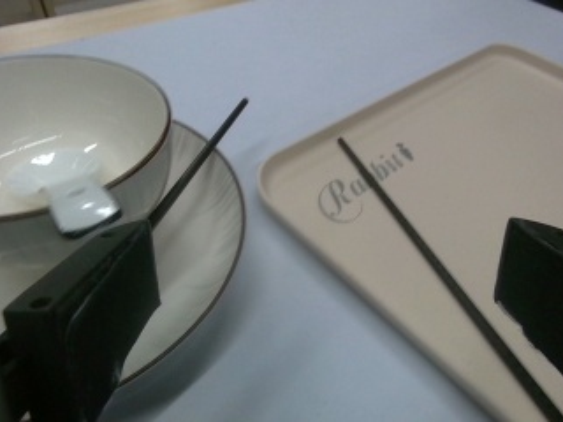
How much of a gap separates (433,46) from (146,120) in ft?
1.186

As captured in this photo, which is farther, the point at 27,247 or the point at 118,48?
the point at 118,48

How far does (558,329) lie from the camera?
7.4 centimetres

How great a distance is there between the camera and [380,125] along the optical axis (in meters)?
0.307

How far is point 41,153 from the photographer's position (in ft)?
0.671

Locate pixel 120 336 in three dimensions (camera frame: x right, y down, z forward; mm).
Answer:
(-31, 25, 75)

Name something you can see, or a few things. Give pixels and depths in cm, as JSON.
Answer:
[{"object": "white spoon", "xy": [60, 187], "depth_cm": 12.9}]

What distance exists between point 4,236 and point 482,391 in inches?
8.10

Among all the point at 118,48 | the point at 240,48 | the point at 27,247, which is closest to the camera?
the point at 27,247

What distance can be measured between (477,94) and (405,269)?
0.234 meters

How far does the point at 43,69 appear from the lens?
197 mm

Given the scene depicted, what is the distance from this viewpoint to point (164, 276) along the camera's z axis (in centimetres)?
19.3

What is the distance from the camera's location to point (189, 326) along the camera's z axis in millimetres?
155

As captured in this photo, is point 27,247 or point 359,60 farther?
point 359,60

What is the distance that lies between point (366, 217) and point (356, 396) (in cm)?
10.8

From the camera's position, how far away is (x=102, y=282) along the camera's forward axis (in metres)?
0.070

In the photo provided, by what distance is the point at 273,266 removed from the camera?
212 mm

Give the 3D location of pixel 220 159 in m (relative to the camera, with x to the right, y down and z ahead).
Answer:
(-0.035, -0.030, 0.219)
